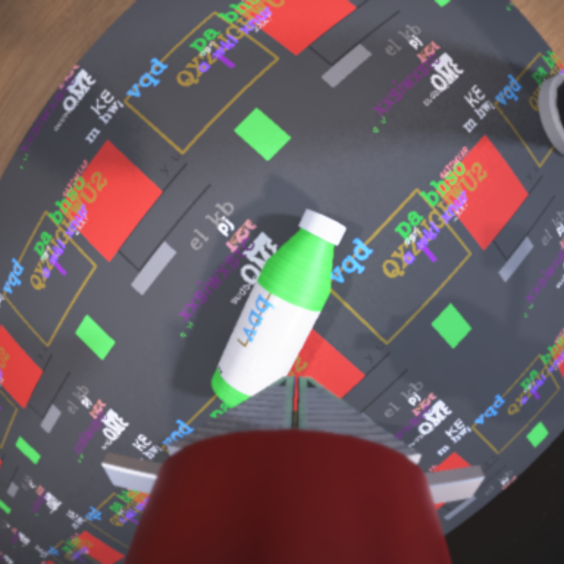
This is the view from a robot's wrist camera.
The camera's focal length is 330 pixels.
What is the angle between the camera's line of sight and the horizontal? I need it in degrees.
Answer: 79°
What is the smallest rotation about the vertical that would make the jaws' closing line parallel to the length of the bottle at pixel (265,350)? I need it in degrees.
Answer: 66°
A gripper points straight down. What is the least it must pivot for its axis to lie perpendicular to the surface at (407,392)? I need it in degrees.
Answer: 0°
